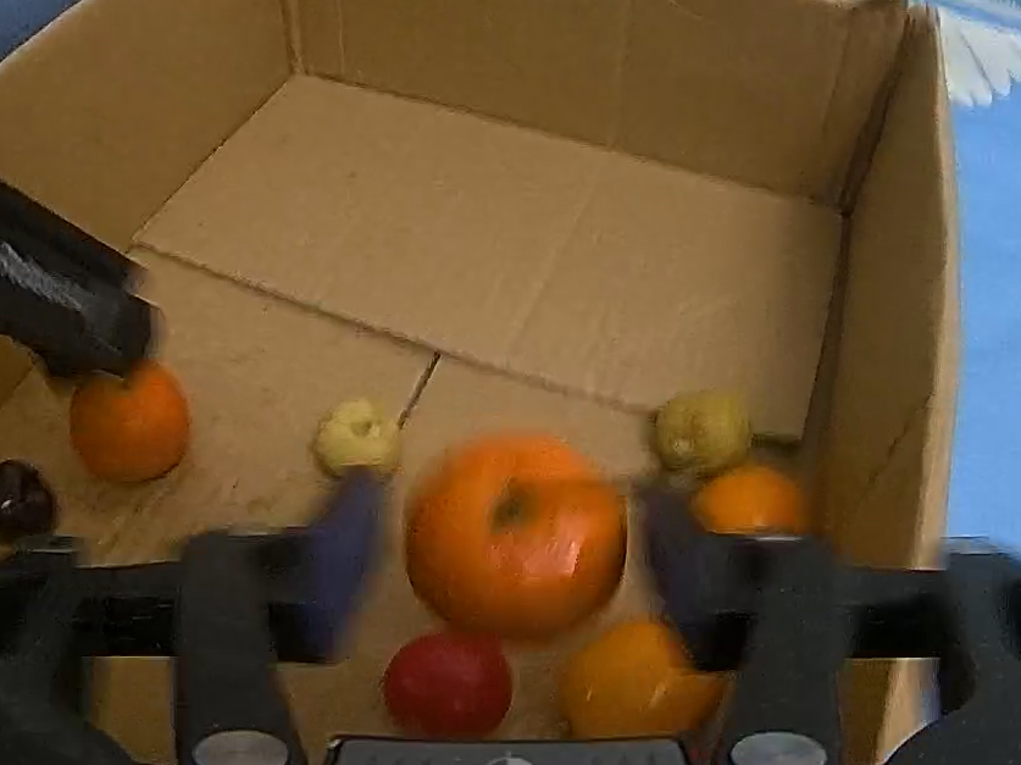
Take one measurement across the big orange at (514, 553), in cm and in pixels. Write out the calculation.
Physical size ≈ 3.0 cm
Opposite edges: (511, 643), (520, 435)
Size in the image = √((520 - 511)² + (643 - 435)²) = 208 px
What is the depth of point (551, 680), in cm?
22.4
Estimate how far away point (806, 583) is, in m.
0.084
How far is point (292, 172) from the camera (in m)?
0.370
